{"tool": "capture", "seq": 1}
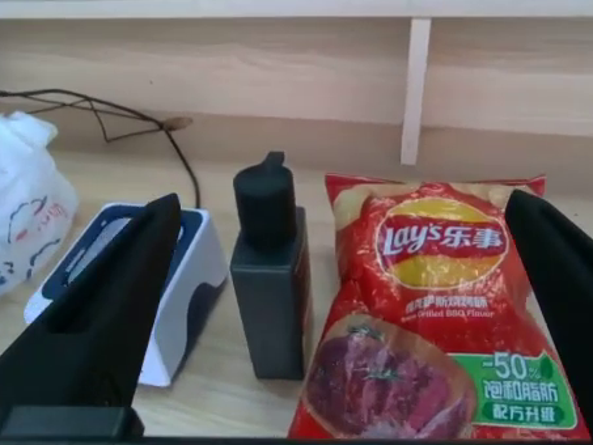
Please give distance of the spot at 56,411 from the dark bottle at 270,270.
15.9 centimetres
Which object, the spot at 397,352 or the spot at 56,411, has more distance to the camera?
the spot at 397,352
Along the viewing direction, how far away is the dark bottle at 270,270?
22.0 centimetres
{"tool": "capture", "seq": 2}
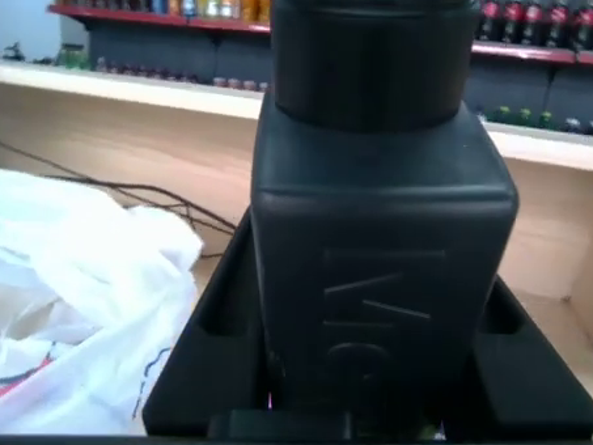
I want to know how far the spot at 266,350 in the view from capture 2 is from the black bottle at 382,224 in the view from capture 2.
3.5 centimetres
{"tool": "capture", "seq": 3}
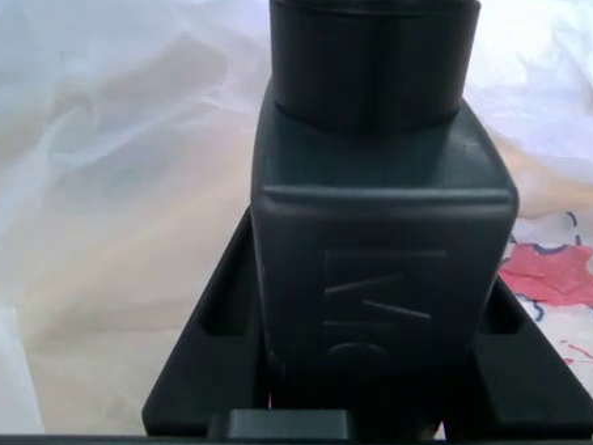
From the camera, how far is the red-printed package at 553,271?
18.7 centimetres
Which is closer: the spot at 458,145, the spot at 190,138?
the spot at 458,145
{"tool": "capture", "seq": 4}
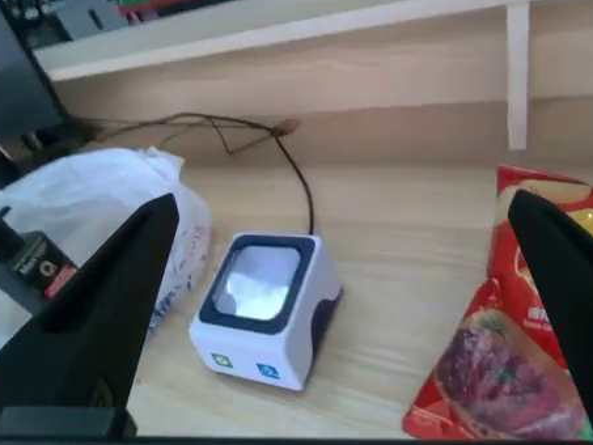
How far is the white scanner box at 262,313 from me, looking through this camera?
33.7 centimetres
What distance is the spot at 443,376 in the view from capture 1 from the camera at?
21.8 centimetres
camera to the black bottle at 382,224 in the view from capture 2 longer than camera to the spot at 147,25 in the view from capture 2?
no
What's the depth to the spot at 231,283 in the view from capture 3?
8.9 centimetres
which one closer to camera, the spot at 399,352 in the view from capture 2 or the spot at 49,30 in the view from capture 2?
the spot at 399,352 in the view from capture 2
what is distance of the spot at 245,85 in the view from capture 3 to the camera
15.3 centimetres
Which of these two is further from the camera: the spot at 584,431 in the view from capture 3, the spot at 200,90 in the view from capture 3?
the spot at 200,90 in the view from capture 3
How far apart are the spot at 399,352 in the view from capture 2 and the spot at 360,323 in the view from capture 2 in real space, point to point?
1.0 centimetres
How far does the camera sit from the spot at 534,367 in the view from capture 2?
7.1 centimetres
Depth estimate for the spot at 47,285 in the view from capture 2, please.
32.2 centimetres
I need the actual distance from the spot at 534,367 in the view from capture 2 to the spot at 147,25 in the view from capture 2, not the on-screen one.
220.8 centimetres
